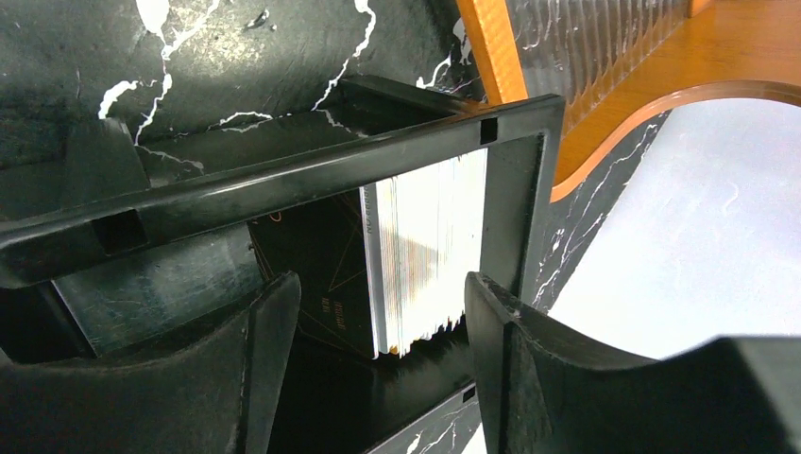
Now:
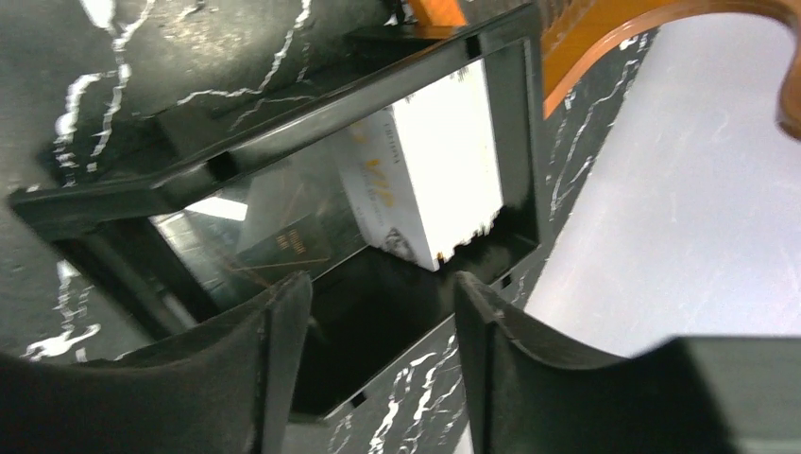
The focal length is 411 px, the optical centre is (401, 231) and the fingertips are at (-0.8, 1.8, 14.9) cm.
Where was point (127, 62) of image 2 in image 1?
[170, 73]
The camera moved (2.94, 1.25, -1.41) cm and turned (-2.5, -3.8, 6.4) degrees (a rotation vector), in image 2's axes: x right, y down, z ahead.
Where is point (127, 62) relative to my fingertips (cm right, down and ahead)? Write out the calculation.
Same point in image 1: (170, 73)
Lens distortion: small
Corrected for the turn = (170, 73) rotated by (2.5, 3.8, -6.4) degrees = (185, 83)
Parallax in x = 185 − 127 = 58 px
Pixels from centre = 185 − 401 = -216 px
Depth = (focal length × move right − pixels from centre × move ahead) / parallax = (411 × 2.94 − (-216) × (-1.41)) / 58 = (1208.34 − 304.56) / 58 = 903.78 / 58 = 15.6 cm
Right of the camera = (x − centre x) × depth / focal length = (127 − 401) × 15.6 / 411 = -10.4 cm
Down from the camera = (y − centre y) × depth / focal length = (62 − 231) × 15.6 / 411 = -6.4 cm
Offset = (right, down, depth) − fingertips = (-10.4, -6.4, 15.6) − (-0.8, 1.8, 14.9) = (-9.6, -8.2, 0.7) cm
Is that point where the fingertips would close? no
